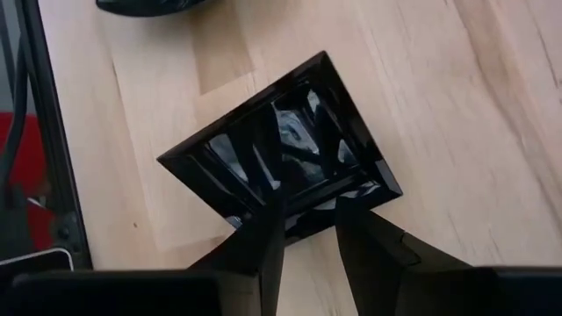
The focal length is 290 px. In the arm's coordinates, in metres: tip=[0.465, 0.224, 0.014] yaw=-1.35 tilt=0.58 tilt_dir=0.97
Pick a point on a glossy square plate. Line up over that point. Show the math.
Glossy square plate: at (281, 154)
Where the gripper would land: (314, 206)
Error right in the image ≈ -0.006 m
Error up in the image ≈ 0.019 m
Image right, in the arm's axes = (cos(yaw), sin(yaw)) = (cos(-1.35), sin(-1.35)) = (0.219, -0.976)
Image up, in the arm's axes = (-sin(yaw), cos(yaw)) = (0.976, 0.219)
Move = error right × image right + error up × image up = -0.006 × (0.219, -0.976) + 0.019 × (0.976, 0.219) = (0.017, 0.010) m
Goal = tip + move = (0.465, 0.224) + (0.017, 0.010) = (0.482, 0.234) m
Length of the move = √(0.017² + 0.010²) = 0.01972 m
Lined up already (within 0.02 m)? 0.01972 < 0.02, so yes
